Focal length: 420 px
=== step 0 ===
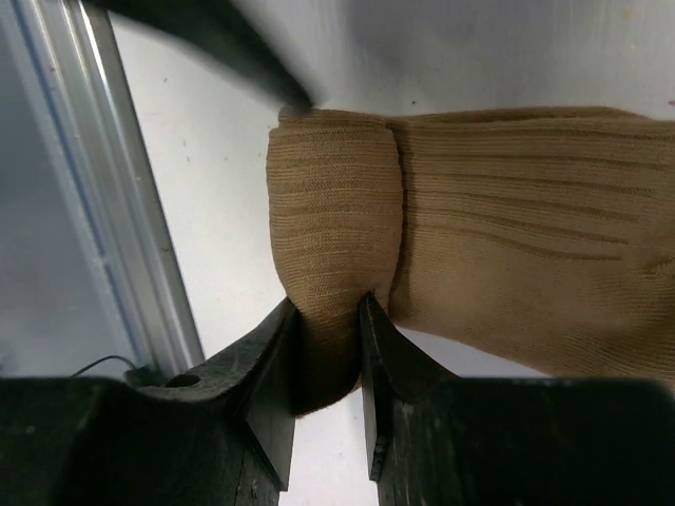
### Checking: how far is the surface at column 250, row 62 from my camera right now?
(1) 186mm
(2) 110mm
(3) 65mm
3

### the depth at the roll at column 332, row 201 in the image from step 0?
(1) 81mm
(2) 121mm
2

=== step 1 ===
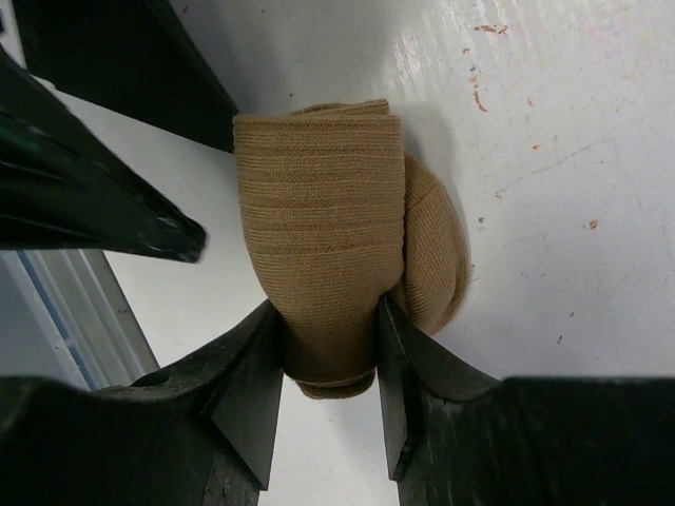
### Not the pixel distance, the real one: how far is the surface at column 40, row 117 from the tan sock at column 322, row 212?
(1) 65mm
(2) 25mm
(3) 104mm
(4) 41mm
1

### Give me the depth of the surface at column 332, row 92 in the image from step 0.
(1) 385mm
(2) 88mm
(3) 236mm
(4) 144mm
4

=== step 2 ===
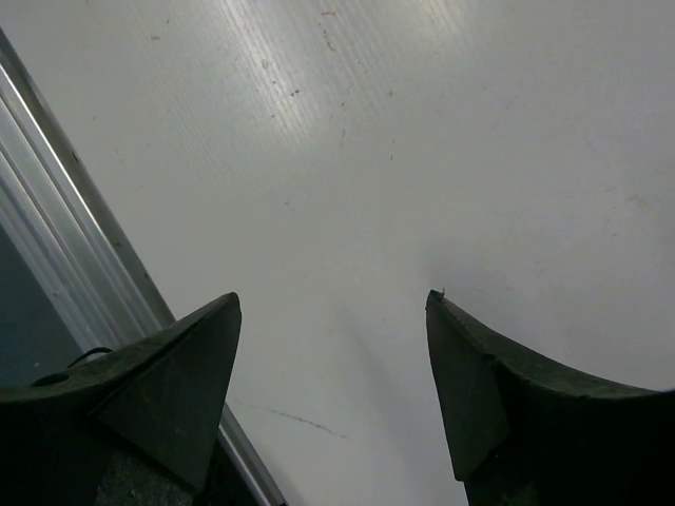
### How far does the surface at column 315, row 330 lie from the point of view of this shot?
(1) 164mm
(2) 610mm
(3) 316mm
3

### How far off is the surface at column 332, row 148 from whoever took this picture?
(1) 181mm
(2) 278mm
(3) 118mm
2

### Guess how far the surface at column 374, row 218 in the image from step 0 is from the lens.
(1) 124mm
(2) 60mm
1

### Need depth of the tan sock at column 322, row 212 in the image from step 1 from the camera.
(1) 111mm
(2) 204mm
1

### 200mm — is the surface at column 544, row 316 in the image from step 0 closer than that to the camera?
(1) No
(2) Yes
2

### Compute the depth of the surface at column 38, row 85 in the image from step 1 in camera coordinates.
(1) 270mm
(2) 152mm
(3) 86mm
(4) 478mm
3

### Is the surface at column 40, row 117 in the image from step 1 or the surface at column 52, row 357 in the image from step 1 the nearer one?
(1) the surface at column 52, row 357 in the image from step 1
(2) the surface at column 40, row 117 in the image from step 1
2

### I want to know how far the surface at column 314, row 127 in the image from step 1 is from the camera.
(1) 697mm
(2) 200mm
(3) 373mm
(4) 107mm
4

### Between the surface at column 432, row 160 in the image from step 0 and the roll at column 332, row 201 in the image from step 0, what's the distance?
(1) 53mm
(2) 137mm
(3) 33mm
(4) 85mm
3

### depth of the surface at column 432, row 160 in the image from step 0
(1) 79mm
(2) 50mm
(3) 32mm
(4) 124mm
4

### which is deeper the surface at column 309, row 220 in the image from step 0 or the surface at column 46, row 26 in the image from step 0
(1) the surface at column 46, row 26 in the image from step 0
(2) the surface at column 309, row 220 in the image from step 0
1

